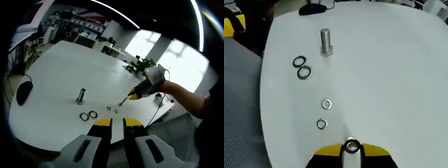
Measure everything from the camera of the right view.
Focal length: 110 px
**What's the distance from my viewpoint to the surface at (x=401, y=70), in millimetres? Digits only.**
250

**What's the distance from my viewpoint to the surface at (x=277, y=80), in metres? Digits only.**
0.245

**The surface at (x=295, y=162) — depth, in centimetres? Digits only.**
16.2

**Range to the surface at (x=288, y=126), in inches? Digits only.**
7.7

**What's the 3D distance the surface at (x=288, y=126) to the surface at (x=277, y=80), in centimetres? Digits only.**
11.3

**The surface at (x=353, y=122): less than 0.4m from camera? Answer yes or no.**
yes

